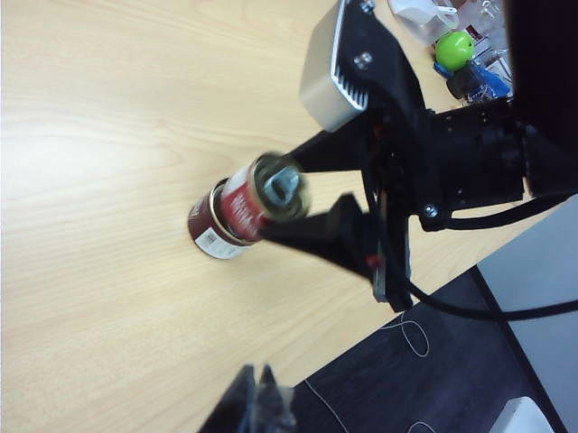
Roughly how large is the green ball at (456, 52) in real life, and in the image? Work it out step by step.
Physical size ≈ 8.3 cm
Endpoints: (443, 35), (465, 64)
Size in the image = √((465 − 443)² + (64 − 35)²) = 36 px
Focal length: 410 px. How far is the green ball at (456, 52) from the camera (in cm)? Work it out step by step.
Depth = focal length × physical size / size in the image = 410 × 8.3 / 36 = 94.5 cm
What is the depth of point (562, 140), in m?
0.188
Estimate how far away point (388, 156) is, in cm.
23.4
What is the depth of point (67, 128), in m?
0.285
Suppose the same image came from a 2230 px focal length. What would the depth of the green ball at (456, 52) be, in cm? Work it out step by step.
Depth = focal length × physical size / size in the image = 2230 × 8.3 / 36 = 514.1 cm
